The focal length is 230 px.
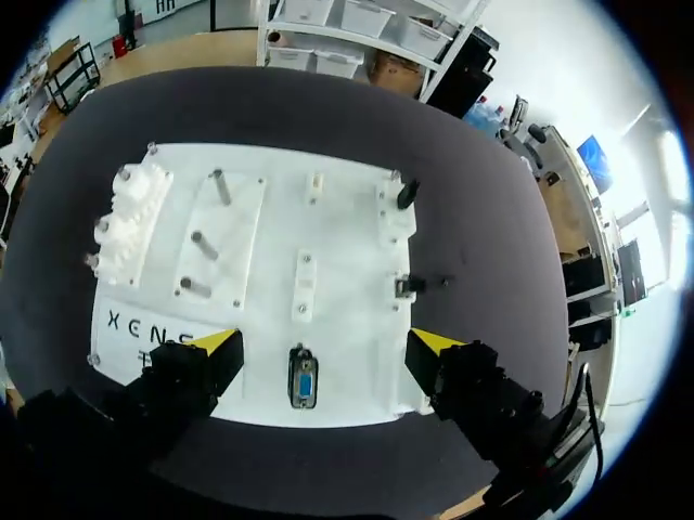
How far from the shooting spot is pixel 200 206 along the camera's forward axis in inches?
6.79

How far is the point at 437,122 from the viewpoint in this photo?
1.077 ft

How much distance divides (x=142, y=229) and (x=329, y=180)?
0.606 ft

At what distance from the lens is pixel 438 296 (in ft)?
0.70

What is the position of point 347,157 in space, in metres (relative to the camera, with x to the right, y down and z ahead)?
(0.015, -0.108, 0.243)

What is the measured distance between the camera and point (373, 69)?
116.0 cm

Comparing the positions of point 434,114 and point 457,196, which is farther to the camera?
point 434,114

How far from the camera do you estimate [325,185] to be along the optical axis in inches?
8.40

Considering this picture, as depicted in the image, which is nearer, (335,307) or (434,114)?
(335,307)

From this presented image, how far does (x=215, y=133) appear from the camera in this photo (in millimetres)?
214

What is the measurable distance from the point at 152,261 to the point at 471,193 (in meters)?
0.39

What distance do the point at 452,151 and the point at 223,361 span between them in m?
0.39

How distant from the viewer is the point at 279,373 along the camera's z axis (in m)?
0.15

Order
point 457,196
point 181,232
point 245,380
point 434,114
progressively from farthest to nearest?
point 434,114, point 457,196, point 181,232, point 245,380

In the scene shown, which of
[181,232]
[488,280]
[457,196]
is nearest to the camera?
[181,232]

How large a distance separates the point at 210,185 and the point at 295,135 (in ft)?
0.38

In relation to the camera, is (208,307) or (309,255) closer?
(208,307)

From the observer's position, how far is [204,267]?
0.16 metres

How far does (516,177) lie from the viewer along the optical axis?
1.177 ft

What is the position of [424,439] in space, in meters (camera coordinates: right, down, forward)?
(0.090, 0.186, 0.159)

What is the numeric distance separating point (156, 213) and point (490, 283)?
14.69 inches

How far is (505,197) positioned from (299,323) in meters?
0.39

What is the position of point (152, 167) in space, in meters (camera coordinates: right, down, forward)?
(-0.184, -0.087, 0.165)
